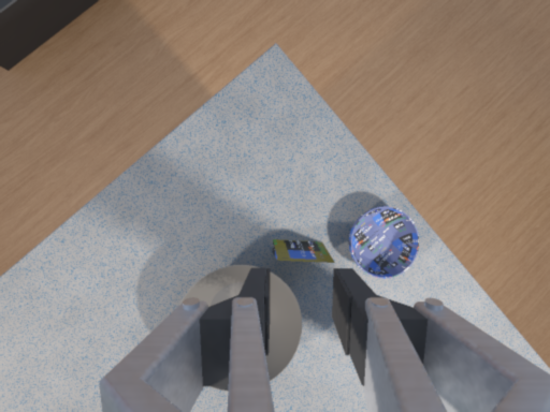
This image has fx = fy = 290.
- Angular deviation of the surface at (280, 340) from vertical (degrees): 36
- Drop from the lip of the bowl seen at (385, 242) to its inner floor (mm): 35
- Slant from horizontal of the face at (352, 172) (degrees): 0
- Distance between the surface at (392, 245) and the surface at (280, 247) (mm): 201
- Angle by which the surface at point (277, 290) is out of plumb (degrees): 37
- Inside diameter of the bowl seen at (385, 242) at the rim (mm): 111
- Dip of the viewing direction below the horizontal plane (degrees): 83
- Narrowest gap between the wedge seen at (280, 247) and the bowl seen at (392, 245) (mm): 36
